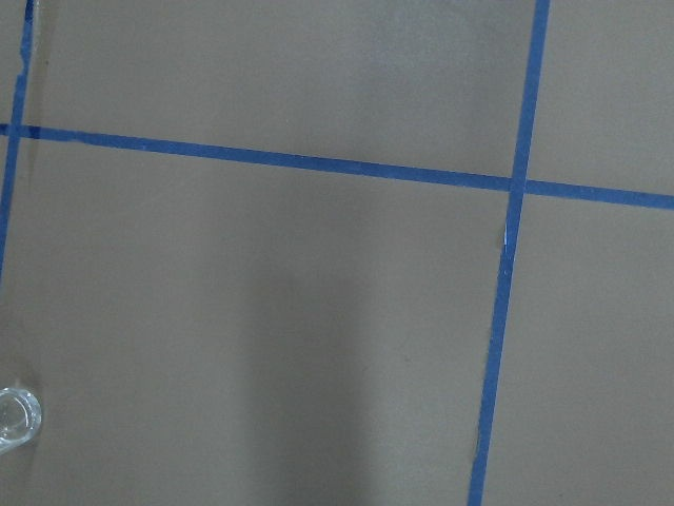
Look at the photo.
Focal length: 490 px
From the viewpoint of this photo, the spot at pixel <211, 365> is 38.1 cm away.
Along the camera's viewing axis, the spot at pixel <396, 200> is 36.7 cm out.
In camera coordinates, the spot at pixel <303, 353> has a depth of 37.4 cm.
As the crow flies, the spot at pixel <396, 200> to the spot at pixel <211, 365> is 19.2 cm.
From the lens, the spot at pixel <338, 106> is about 37.2 cm away.
